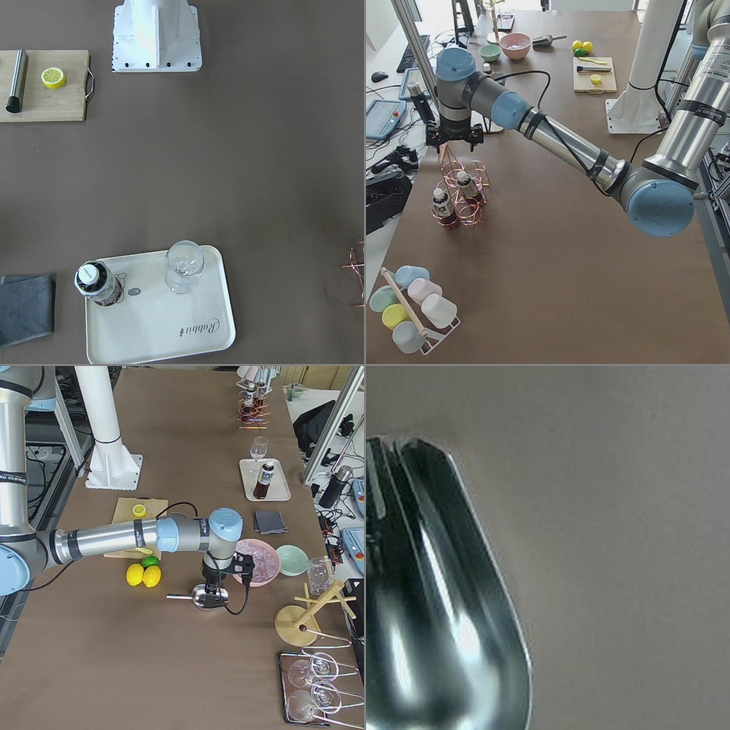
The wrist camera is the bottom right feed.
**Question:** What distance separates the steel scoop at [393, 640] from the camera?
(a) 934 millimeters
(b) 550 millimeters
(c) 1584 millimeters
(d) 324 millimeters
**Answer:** d

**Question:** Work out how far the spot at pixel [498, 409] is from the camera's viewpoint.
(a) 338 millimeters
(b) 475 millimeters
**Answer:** a

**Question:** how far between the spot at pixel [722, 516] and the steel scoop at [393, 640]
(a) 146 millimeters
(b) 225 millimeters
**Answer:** a

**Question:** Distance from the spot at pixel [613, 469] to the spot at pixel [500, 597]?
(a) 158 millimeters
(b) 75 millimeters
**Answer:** b

